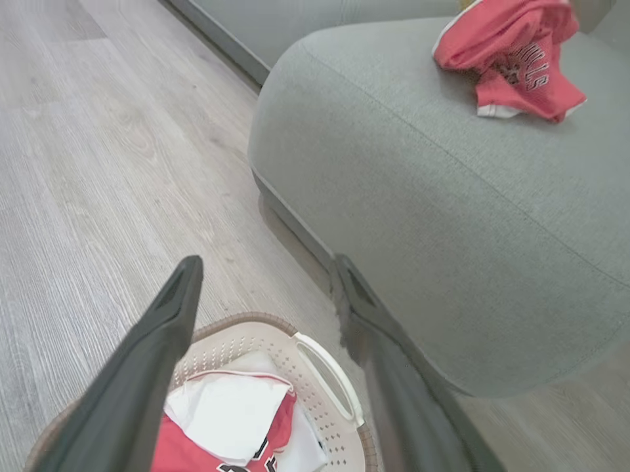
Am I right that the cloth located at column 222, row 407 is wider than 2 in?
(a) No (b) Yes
b

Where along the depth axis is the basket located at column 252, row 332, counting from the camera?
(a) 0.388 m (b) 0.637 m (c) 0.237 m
a

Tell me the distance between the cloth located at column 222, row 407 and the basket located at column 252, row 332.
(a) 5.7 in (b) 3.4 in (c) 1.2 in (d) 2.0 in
b

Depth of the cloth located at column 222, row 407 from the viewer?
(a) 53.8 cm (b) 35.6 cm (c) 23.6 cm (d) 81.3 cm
b

